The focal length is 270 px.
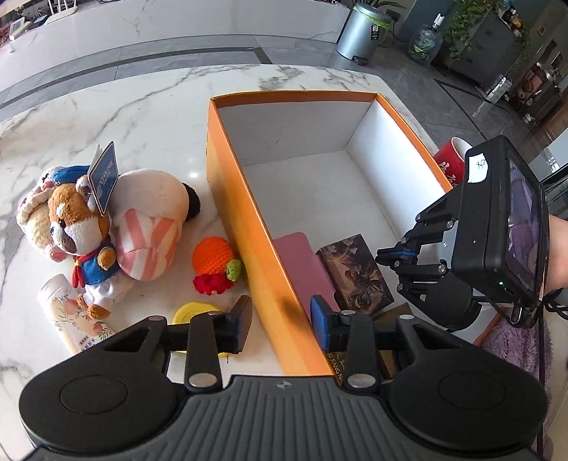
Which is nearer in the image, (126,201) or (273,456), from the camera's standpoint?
(273,456)

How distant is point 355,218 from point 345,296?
0.362 ft

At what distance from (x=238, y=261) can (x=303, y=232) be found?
9.4cm

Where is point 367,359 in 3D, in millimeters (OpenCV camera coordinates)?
(23, 36, 68)

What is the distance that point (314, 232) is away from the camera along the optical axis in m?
0.30

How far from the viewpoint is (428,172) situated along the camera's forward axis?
0.26 m

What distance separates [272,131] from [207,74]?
0.762 feet

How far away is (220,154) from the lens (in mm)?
209

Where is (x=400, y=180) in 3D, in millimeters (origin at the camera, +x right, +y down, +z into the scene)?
(139, -61, 301)

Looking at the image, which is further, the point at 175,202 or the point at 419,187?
the point at 419,187

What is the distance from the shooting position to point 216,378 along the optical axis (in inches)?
2.38

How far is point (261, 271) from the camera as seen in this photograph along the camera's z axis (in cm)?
18.7

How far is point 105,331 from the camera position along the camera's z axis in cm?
19.2

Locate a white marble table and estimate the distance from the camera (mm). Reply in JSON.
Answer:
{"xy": [145, 115], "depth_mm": 329}

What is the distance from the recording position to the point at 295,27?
1.33 m

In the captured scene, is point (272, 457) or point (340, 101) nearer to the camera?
point (272, 457)

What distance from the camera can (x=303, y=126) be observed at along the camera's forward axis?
292mm

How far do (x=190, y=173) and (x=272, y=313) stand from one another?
7.74 inches
